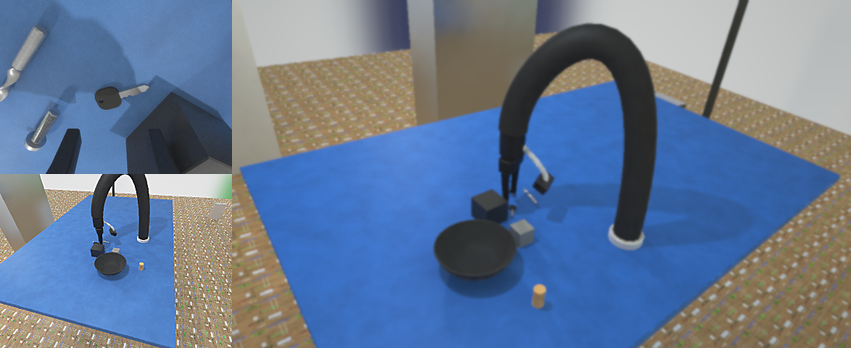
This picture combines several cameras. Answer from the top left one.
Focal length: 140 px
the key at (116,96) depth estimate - 12 centimetres
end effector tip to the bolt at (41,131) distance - 7 centimetres
